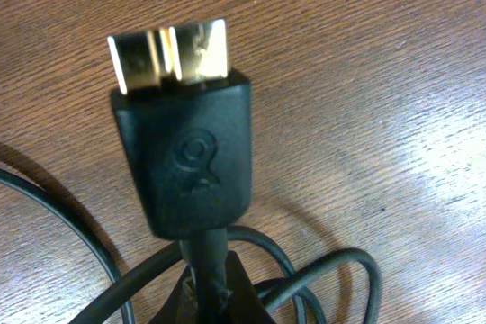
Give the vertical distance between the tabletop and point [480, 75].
0.0 centimetres.
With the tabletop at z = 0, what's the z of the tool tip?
4.7 centimetres.
